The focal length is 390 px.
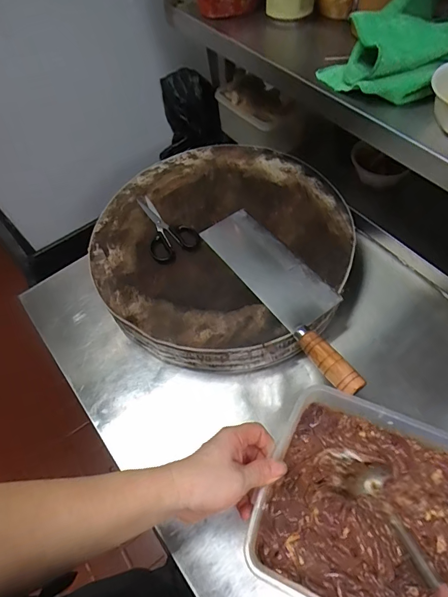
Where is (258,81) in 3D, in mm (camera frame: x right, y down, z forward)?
(68, -434, 769)

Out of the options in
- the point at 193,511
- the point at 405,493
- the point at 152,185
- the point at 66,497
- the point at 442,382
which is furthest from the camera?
the point at 152,185

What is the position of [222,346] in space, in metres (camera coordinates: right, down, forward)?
(-0.002, 0.064, 0.512)

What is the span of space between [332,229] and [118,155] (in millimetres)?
549

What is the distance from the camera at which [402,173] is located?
695 millimetres

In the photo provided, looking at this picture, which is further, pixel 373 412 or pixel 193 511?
pixel 373 412

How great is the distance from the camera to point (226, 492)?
1.236 feet

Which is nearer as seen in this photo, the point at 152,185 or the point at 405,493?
the point at 405,493

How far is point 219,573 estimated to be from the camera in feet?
1.482

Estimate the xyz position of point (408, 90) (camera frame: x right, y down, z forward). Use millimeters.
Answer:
(209, -236, 437)

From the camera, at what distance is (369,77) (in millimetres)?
429

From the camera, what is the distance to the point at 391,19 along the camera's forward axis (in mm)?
439

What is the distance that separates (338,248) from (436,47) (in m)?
0.264

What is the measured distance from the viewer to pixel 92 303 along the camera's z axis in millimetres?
657

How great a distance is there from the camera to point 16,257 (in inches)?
39.42

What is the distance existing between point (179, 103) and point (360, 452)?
845 millimetres

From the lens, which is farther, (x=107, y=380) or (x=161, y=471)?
(x=107, y=380)

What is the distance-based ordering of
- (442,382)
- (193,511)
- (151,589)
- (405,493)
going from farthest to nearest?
(151,589), (442,382), (405,493), (193,511)

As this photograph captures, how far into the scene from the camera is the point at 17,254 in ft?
3.280

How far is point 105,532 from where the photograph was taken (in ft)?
1.104

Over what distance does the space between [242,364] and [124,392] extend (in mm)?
184

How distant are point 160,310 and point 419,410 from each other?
39.1 centimetres

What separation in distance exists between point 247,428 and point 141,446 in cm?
21.4
